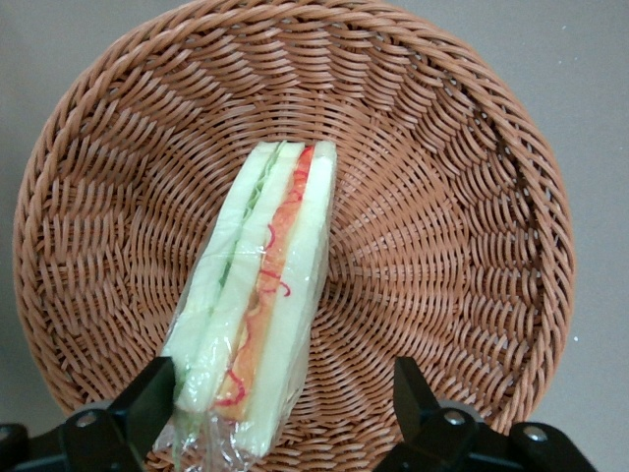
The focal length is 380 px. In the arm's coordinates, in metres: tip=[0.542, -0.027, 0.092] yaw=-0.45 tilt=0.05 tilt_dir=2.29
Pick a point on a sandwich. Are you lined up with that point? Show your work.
Sandwich: at (260, 295)
Going straight down, the gripper lands at: (288, 363)
Offset right in the image ≈ -0.011 m
Offset up in the image ≈ 0.031 m
Image right, in the arm's axes = (cos(yaw), sin(yaw)) = (cos(-0.45), sin(-0.45)) = (0.900, -0.435)
Image up, in the arm's axes = (-sin(yaw), cos(yaw)) = (0.435, 0.900)
Move = offset right * image right + offset up * image up = -0.011 * (0.900, -0.435) + 0.031 * (0.435, 0.900) = (0.004, 0.033) m
Target = tip + move = (0.542, -0.027) + (0.004, 0.033) = (0.546, 0.006) m
Distance to move = sqrt(0.004^2 + 0.033^2) = 0.033 m
Lined up (within 0.02 m)? 0.033 >= 0.02, so no
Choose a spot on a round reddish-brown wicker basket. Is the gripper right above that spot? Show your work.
Round reddish-brown wicker basket: at (462, 226)
Going straight down, the gripper lands at: (288, 363)
Offset right in the image ≈ 0.097 m
Offset up in the image ≈ 0.050 m
Image right, in the arm's axes = (cos(yaw), sin(yaw)) = (cos(-0.45), sin(-0.45)) = (0.900, -0.435)
Image up, in the arm's axes = (-sin(yaw), cos(yaw)) = (0.435, 0.900)
Move = offset right * image right + offset up * image up = 0.097 * (0.900, -0.435) + 0.050 * (0.435, 0.900) = (0.109, 0.003) m
Target = tip + move = (0.542, -0.027) + (0.109, 0.003) = (0.651, -0.024) m
Distance to move = sqrt(0.109^2 + 0.003^2) = 0.109 m
Lined up (within 0.02 m)? 0.109 >= 0.02, so no
